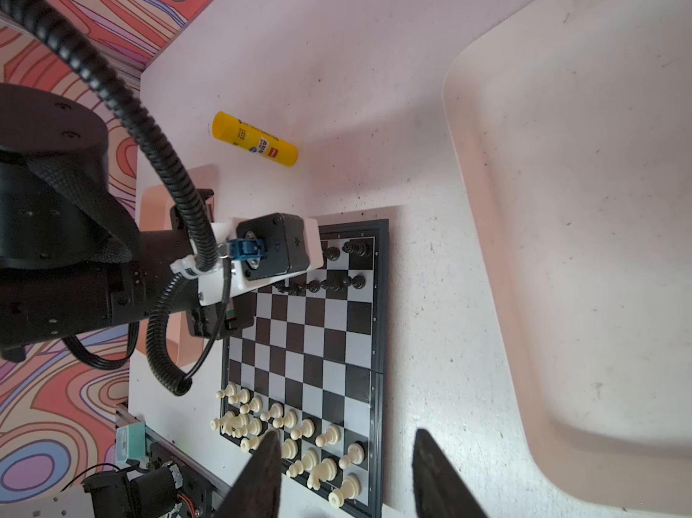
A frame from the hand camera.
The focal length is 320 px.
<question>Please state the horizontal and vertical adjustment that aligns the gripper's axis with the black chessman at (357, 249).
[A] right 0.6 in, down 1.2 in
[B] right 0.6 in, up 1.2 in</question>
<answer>[A]</answer>
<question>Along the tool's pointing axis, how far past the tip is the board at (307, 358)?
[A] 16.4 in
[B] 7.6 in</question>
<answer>[B]</answer>
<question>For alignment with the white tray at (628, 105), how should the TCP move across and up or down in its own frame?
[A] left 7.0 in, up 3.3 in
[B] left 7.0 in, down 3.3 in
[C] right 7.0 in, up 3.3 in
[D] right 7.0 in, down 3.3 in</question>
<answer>[C]</answer>
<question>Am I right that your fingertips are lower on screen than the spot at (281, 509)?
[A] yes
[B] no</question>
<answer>[B]</answer>
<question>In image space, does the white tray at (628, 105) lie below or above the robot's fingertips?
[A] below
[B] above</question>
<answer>[B]</answer>
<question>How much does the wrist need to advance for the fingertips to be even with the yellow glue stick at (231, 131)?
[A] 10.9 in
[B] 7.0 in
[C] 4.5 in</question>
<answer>[A]</answer>
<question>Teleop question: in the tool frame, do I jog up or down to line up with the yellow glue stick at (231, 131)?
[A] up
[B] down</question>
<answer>[A]</answer>
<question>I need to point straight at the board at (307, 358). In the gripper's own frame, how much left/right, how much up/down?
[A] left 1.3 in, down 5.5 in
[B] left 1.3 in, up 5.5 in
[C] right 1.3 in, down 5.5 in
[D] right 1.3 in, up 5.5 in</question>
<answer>[A]</answer>
